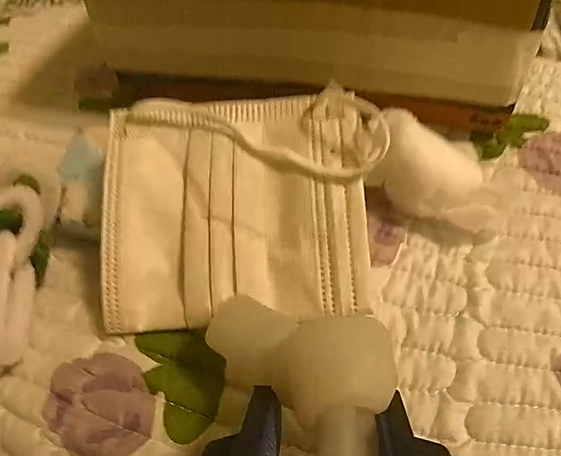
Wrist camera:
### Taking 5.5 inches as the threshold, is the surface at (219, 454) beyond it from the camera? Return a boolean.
False

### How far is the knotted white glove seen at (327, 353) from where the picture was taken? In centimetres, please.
Close to 10.1 centimetres.

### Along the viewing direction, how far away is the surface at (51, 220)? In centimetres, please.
Maybe 18.4 centimetres.

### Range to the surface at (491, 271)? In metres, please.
Close to 0.161 metres.

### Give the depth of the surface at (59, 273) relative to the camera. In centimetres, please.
It's roughly 18.5 centimetres from the lens.

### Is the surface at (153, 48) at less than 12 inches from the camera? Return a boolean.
True

